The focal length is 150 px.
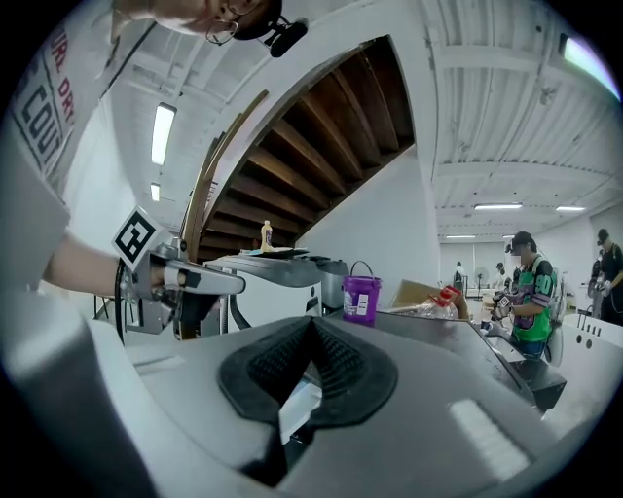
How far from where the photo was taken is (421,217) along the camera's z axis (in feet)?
4.474

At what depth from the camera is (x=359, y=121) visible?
986 mm

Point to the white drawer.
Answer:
(295, 410)

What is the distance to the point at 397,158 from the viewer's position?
1491 mm

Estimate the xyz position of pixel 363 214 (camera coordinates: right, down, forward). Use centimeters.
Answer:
(59.0, -37.8, 167.8)

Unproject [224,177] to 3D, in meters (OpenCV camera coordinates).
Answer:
(-0.726, -0.557, 1.019)

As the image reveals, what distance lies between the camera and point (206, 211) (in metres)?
1.192

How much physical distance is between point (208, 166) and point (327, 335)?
1.815 m

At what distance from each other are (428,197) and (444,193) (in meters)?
1.750

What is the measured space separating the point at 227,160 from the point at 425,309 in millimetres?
2004

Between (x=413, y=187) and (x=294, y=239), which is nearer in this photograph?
(x=413, y=187)

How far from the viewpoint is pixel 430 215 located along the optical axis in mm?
1408

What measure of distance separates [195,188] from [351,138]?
1608 mm

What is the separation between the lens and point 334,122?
3.365ft

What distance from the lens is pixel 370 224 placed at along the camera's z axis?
1628mm

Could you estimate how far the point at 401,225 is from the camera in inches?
57.44

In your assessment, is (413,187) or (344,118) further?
(413,187)

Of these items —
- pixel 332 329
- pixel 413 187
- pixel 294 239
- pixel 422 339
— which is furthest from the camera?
pixel 294 239
